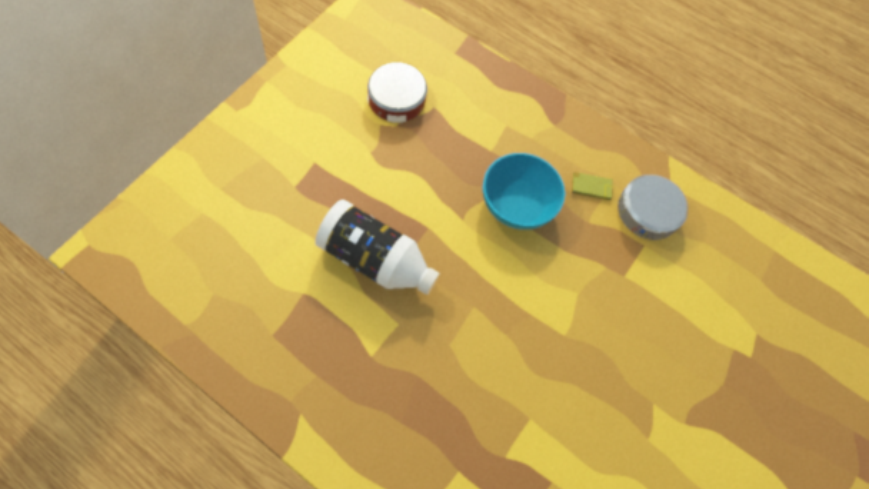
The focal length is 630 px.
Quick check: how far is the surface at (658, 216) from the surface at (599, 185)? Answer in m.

0.09

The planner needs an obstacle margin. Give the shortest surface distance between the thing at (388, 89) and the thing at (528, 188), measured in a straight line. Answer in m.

0.14

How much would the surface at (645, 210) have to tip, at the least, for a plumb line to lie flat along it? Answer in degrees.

89

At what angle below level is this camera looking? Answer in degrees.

67

